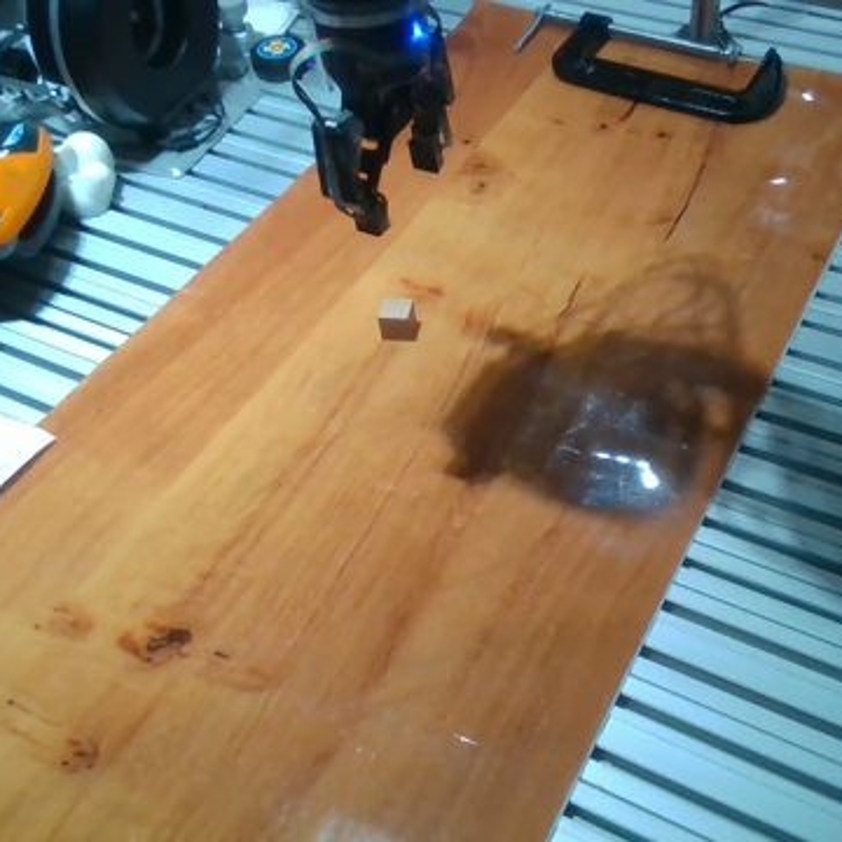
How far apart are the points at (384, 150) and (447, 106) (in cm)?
9.5
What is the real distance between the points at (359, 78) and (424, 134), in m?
0.12
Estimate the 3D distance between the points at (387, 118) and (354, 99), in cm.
3.0
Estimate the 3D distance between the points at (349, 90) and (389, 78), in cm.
3.0
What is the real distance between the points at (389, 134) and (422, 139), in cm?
8.4
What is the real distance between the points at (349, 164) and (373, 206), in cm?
5.3
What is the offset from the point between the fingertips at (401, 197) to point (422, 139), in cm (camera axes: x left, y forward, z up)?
-1.6, 0.5, 4.7
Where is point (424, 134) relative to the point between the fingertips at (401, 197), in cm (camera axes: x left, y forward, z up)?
-1.8, 0.0, 5.0
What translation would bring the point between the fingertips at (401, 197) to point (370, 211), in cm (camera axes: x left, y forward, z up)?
1.7, -4.6, -2.0
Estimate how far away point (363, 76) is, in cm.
72.8
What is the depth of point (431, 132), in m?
0.84
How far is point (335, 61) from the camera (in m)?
0.73
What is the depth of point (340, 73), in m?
0.73
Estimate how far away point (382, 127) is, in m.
0.77
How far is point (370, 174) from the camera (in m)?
0.78
